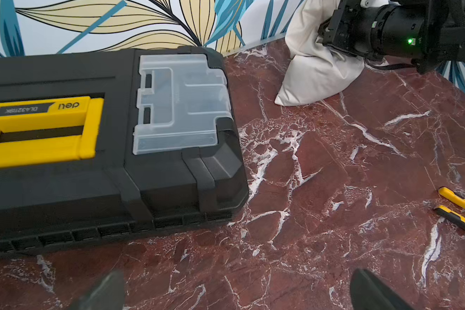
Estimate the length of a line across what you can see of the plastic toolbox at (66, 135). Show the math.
Actual size ~ 20.3 cm
Endpoints: (61, 54), (73, 243)
Apparent size = sqrt((73 - 61)**2 + (243 - 54)**2) = 189 px
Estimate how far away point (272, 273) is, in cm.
34.4
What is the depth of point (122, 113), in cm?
24.6
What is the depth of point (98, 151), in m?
0.222
